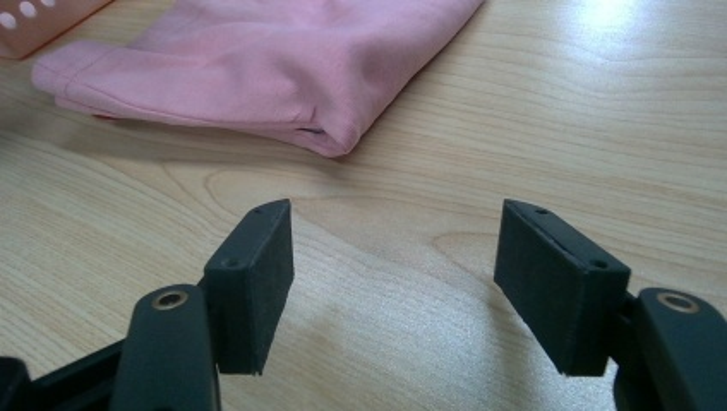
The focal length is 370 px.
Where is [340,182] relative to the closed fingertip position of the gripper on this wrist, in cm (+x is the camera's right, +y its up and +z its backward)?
(-1.8, 1.6, -3.6)

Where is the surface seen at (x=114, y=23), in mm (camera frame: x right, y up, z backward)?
(-183, 134, -272)

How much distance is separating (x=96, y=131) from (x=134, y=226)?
80 mm

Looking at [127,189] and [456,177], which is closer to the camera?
[456,177]

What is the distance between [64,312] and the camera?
5.08 inches

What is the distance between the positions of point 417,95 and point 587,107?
0.072m

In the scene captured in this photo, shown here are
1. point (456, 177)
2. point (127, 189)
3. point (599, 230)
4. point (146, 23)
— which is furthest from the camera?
point (146, 23)

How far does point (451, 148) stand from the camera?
15.1 centimetres

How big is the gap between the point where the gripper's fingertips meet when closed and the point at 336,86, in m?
0.054

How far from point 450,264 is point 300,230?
0.178 feet

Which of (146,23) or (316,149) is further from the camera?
(146,23)

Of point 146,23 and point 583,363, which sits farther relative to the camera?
point 146,23

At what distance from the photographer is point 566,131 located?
149 millimetres

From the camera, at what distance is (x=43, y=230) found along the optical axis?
0.507 feet

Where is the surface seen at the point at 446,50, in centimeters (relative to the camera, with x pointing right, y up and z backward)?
(4.4, 8.1, -19.3)

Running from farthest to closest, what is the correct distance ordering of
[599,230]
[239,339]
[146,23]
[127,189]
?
[146,23] → [127,189] → [599,230] → [239,339]

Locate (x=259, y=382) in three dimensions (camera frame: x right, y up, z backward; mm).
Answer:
(-29, -51, -106)

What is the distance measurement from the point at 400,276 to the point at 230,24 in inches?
6.05

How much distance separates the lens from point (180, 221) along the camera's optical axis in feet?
0.483

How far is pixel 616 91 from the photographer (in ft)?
0.519

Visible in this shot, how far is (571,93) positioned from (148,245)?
186 millimetres

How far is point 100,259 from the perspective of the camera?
0.463ft

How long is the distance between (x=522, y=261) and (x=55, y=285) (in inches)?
6.29

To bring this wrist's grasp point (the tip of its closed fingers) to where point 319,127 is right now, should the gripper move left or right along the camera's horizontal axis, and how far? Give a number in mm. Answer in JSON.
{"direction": "left", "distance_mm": 25}

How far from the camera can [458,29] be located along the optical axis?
0.634 feet

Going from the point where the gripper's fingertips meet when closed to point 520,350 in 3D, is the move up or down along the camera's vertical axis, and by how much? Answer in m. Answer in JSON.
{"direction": "down", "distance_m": 0.034}

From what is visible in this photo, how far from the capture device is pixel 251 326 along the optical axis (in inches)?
2.68
